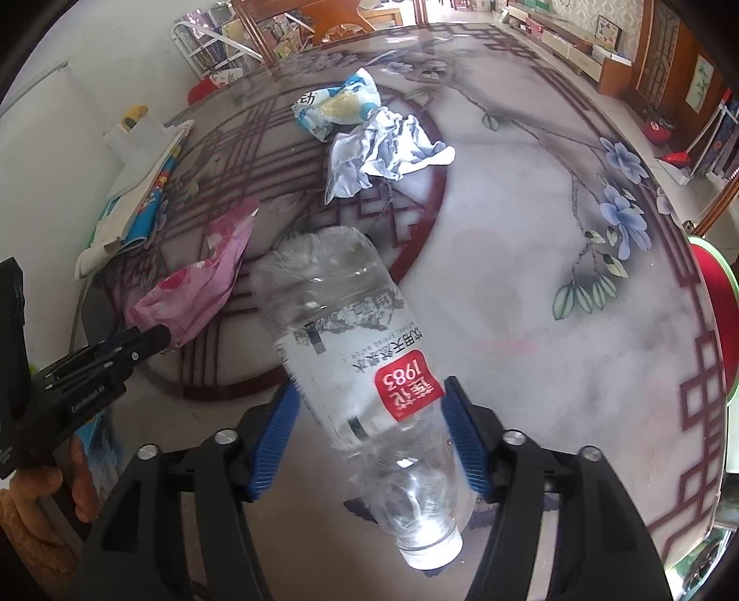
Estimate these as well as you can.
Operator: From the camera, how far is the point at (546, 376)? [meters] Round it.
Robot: 0.14
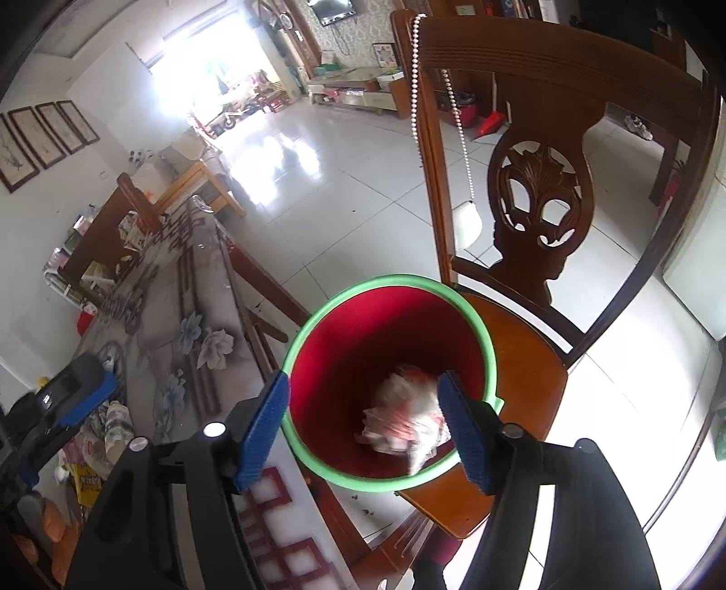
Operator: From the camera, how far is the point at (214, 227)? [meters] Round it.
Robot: 0.50
